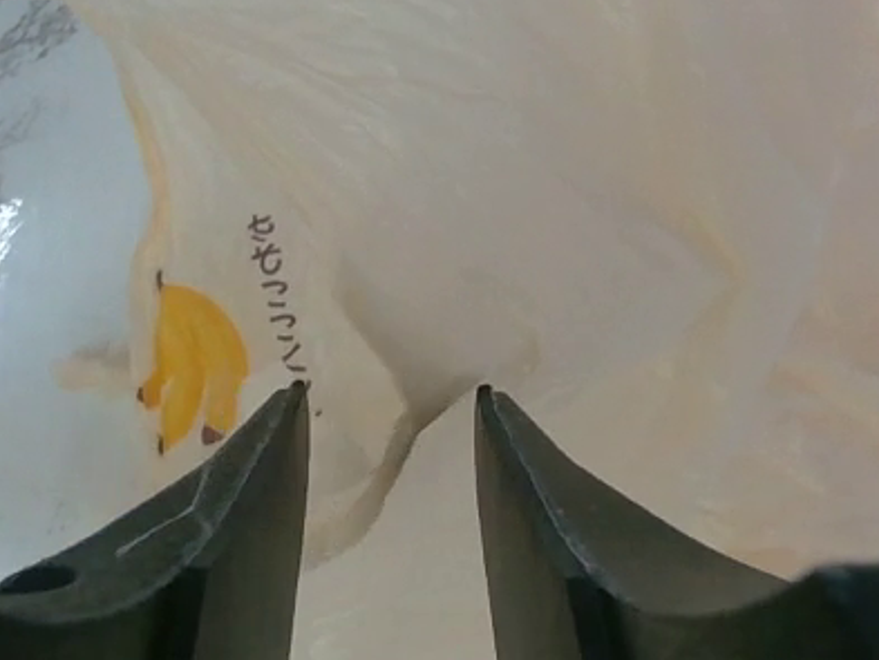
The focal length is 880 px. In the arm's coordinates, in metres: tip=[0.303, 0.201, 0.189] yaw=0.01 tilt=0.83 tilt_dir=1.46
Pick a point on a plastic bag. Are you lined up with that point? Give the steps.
Plastic bag: at (573, 79)
Going straight down, the gripper lands at: (329, 325)
Gap right in the picture ≈ 0.091 m
Gap up in the picture ≈ 0.090 m
Picture right, in the arm's axes = (cos(yaw), sin(yaw)) = (cos(0.01), sin(0.01)) = (1.000, 0.010)
Picture up, in the arm's axes = (-sin(yaw), cos(yaw)) = (-0.010, 1.000)
Move = gap right × picture right + gap up × picture up = 0.091 × (1.000, 0.010) + 0.090 × (-0.010, 1.000) = (0.090, 0.091) m
Goal = tip + move = (0.303, 0.201) + (0.090, 0.091) = (0.393, 0.292) m
Distance to move = √(0.090² + 0.091²) = 0.128 m
Lined up (within 0.02 m)? 0.128 ≥ 0.02, so no
